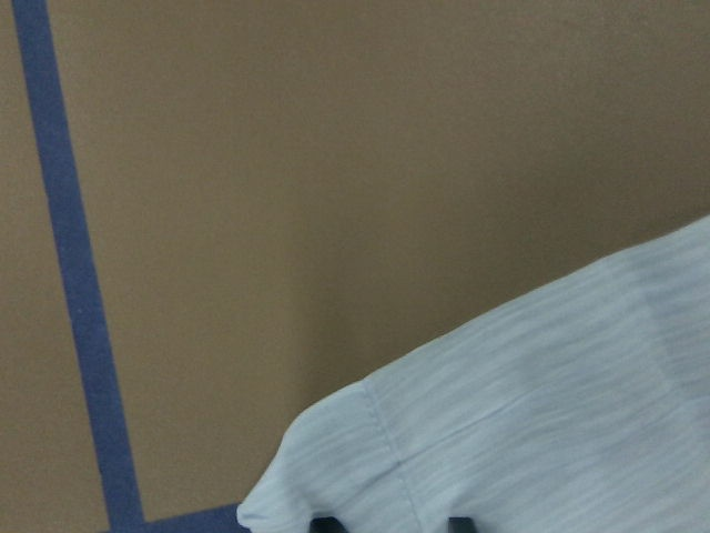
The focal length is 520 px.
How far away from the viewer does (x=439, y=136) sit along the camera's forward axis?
0.156 metres

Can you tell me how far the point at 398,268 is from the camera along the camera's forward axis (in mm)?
154

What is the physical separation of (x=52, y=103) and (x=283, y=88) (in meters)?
0.068

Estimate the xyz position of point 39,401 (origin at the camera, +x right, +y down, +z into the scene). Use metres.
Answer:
(-0.092, 0.038, 0.149)

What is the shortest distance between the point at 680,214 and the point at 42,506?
0.684ft

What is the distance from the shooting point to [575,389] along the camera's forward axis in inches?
5.97

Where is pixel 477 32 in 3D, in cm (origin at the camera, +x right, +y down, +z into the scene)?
(3.7, -7.2, 15.8)

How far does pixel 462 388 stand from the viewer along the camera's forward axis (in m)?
0.151

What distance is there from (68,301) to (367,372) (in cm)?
9.0

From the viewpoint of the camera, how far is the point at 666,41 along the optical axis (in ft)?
0.525

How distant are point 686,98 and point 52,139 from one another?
0.193 m

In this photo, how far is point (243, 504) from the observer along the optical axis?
14.9 centimetres

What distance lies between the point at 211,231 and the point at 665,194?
138 millimetres

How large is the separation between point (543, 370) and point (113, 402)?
0.126 m

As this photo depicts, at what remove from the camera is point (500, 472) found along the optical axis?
149 mm

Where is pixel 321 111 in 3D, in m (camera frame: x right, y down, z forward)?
(-0.010, -0.047, 0.155)

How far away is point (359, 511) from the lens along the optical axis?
0.147 metres

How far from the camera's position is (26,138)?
0.152 meters
